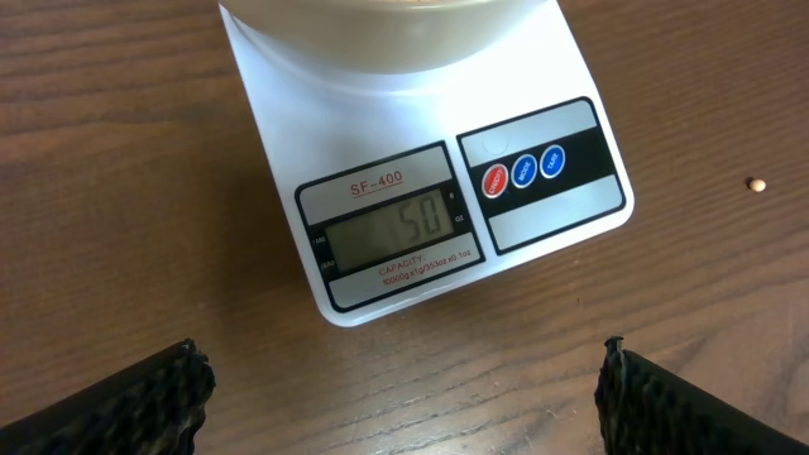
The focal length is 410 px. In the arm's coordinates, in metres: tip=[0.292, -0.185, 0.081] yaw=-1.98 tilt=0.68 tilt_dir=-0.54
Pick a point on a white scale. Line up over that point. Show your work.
White scale: at (448, 166)
Going straight down, the gripper lands at: (384, 346)
Gap right in the picture ≈ 0.024 m
Gap up in the picture ≈ 0.076 m
Picture right, in the arm's axes = (cos(yaw), sin(yaw)) = (cos(-1.98), sin(-1.98)) = (-0.398, -0.917)
Picture up, in the arm's axes = (-sin(yaw), cos(yaw)) = (0.917, -0.398)
Move = gap right × picture right + gap up × picture up = 0.024 × (-0.398, -0.917) + 0.076 × (0.917, -0.398) = (0.060, -0.052) m
New position = tip + move = (0.292, -0.185) + (0.060, -0.052) = (0.352, -0.237) m
Distance to move = √(0.060² + (-0.052)²) = 0.079 m
Lined up before the move (within 0.02 m)? 0.079 ≥ 0.02, so no
